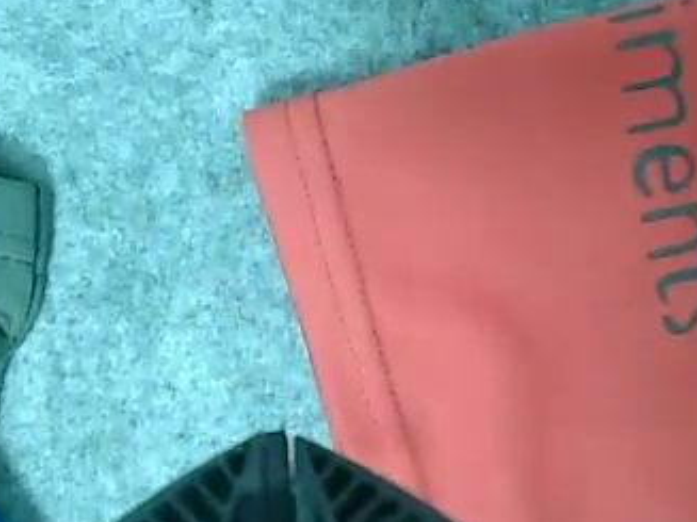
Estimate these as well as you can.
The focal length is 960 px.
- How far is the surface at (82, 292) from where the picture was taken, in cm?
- 22.2 cm
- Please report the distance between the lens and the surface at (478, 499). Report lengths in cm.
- 22.5 cm
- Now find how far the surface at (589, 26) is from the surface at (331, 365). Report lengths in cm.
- 9.3 cm
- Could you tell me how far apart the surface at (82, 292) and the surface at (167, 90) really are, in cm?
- 5.0 cm
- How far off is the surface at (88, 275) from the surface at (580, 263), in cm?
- 11.2 cm
